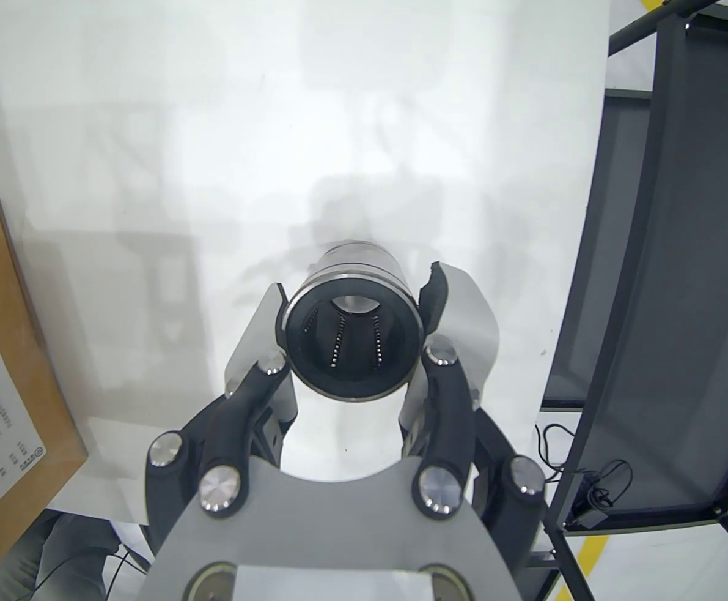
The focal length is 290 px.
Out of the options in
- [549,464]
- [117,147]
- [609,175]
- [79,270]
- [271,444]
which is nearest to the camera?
[271,444]

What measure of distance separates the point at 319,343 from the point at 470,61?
14.9 cm

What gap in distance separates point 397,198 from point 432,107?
47 mm

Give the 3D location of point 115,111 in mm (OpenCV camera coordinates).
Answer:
(-133, -101, 135)

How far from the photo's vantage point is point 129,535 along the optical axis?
65.6cm

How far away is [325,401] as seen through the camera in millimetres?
209

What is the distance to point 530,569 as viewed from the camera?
1.136 meters

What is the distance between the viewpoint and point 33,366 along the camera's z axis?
0.186 m

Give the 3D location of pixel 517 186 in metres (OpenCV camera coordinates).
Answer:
(0.081, -0.060, 0.154)

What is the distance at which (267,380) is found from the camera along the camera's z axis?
85 mm

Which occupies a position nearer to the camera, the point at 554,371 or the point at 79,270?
the point at 79,270

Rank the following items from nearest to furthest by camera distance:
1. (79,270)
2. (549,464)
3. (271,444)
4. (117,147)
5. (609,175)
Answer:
(271,444), (117,147), (79,270), (609,175), (549,464)

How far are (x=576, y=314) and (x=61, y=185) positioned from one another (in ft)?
3.248

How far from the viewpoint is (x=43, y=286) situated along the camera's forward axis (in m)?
0.175

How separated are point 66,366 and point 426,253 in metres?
0.277

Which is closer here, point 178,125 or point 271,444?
point 271,444

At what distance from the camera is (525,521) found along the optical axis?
0.065 meters

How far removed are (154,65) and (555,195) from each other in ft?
0.718

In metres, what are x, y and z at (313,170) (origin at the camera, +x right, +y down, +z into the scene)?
(-0.027, -0.068, 0.149)

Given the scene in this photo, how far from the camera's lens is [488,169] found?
0.151m

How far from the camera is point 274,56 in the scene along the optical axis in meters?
0.129

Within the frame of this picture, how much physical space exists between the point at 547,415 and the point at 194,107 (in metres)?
1.090

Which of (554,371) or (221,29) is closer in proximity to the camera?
(221,29)
